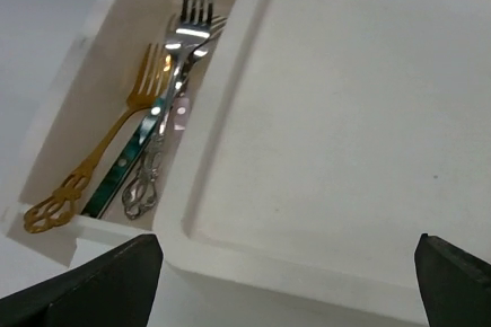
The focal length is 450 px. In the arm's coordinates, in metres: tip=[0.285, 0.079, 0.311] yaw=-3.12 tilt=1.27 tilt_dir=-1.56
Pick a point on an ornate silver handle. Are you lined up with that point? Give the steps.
Ornate silver handle: pixel (146, 184)
Where the gripper would land, going straight down: (283, 278)
Offset right in the picture ≈ -0.096 m
Offset up in the picture ≈ 0.086 m
Picture right, in the arm's axes = (cos(yaw), sin(yaw)) = (cos(-3.12), sin(-3.12)) = (-1.000, -0.022)
Picture up, in the arm's axes = (-sin(yaw), cos(yaw)) = (0.022, -1.000)
Move = offset right · picture right + offset up · picture up = -0.096 · (-1.000, -0.022) + 0.086 · (0.022, -1.000) = (0.098, -0.084) m
Goal = tip + move = (0.285, 0.079) + (0.098, -0.084) = (0.383, -0.005) m
Length of the move = √(0.098² + (-0.084)²) = 0.129 m
Lined up (within 0.02 m)? 0.129 ≥ 0.02, so no
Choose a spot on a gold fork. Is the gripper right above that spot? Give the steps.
Gold fork: pixel (69, 191)
Where the gripper would land, going straight down: (283, 278)
Offset right in the picture ≈ -0.132 m
Offset up in the picture ≈ 0.065 m
Picture right, in the arm's axes = (cos(yaw), sin(yaw)) = (cos(-3.12), sin(-3.12)) = (-1.000, -0.022)
Picture up, in the arm's axes = (-sin(yaw), cos(yaw)) = (0.022, -1.000)
Move = offset right · picture right + offset up · picture up = -0.132 · (-1.000, -0.022) + 0.065 · (0.022, -1.000) = (0.133, -0.062) m
Goal = tip + move = (0.285, 0.079) + (0.133, -0.062) = (0.418, 0.017) m
Length of the move = √(0.133² + (-0.062)²) = 0.147 m
Lined up (within 0.02 m)? 0.147 ≥ 0.02, so no
